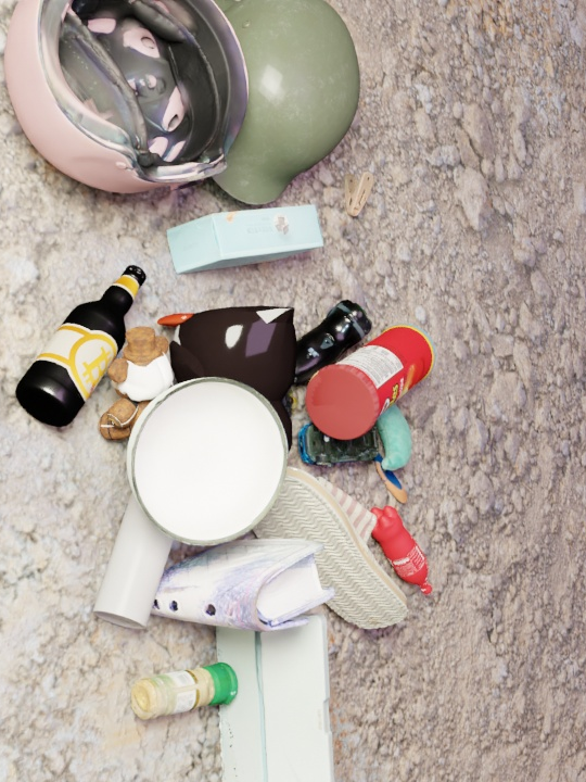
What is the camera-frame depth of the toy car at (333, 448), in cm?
118.6
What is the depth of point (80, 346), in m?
0.909
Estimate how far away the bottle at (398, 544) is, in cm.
125.4
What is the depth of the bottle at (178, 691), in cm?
98.1
